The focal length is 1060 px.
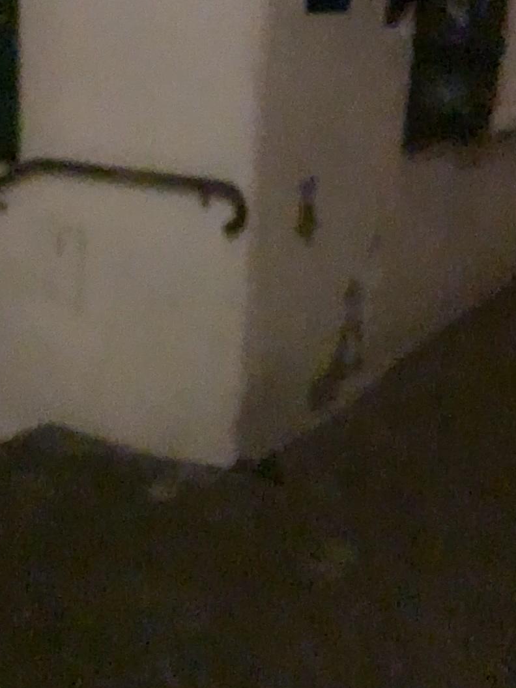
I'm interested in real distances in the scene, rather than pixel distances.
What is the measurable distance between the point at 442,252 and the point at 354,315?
2.86 ft

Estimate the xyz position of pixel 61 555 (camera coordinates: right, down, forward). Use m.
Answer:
(-0.50, 0.54, 2.73)

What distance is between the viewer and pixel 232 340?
3027 mm

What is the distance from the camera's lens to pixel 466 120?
3.94m

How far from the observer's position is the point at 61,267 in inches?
131

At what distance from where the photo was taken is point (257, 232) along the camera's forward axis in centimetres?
296

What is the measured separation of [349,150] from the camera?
328cm

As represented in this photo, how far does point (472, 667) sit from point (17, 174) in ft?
6.66

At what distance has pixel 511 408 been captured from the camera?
3845mm

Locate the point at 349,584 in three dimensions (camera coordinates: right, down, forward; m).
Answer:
(0.23, 0.60, 2.64)

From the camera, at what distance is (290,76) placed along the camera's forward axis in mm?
2883

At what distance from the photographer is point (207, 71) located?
284 cm

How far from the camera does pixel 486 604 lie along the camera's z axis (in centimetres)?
260

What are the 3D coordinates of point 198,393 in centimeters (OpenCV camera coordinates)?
(-18, 15, 313)

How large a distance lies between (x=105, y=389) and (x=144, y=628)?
42.3 inches
